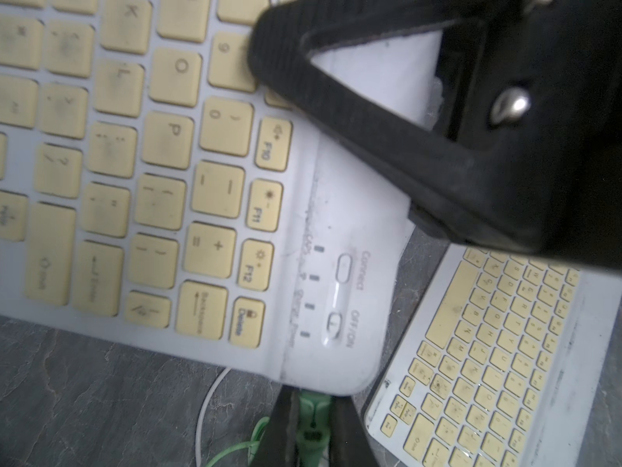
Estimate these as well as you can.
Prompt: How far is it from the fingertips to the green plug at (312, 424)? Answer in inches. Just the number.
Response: 0.7

